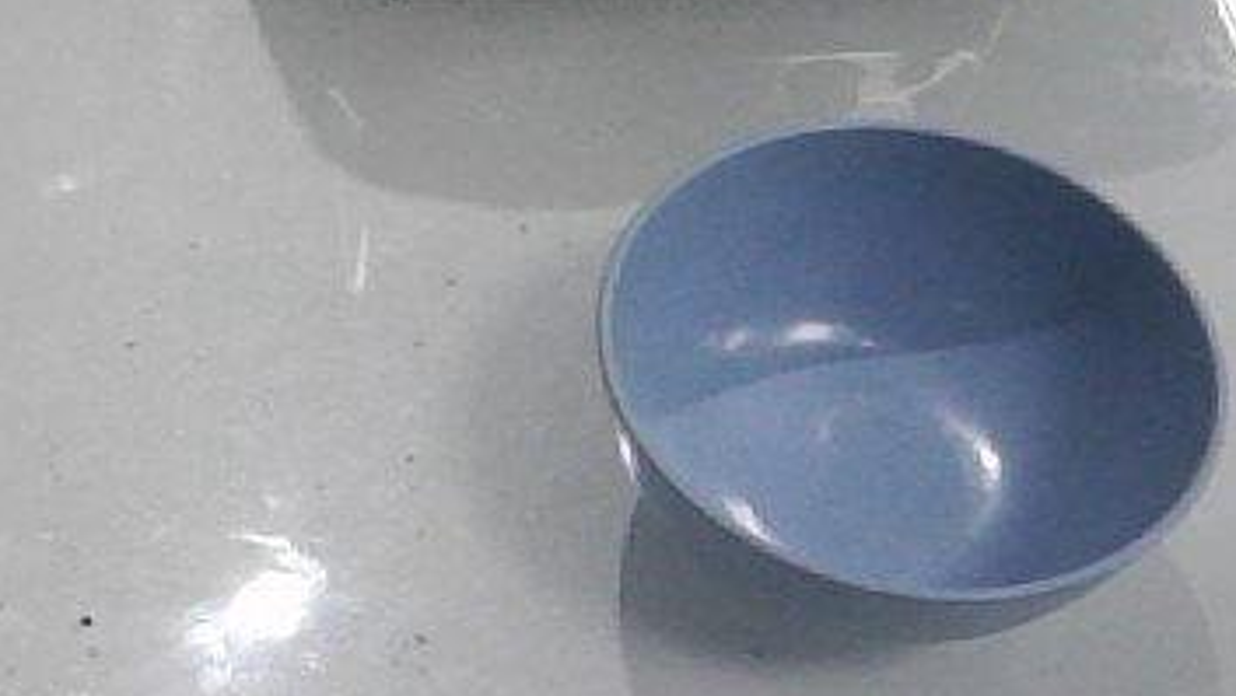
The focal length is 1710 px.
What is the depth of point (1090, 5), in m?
0.52
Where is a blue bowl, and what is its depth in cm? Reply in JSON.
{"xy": [912, 358], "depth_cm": 43.3}
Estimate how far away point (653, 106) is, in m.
0.49
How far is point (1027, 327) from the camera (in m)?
0.42
